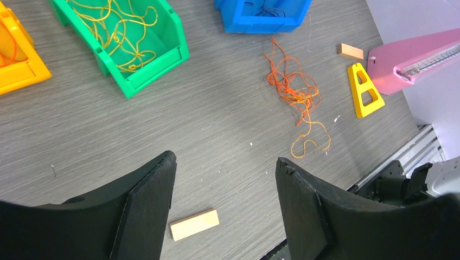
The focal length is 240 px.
In the camera view, which horizontal direction from the orange bin at [24, 71] is the gripper in? Right
one word, left or right: which side of the orange bin at [24, 71] is the blue bin at [244, 18] on in the picture? Right
As seen in the frame, should the orange bin at [24, 71] be carried up or down to reach the blue bin at [244, 18]? Up
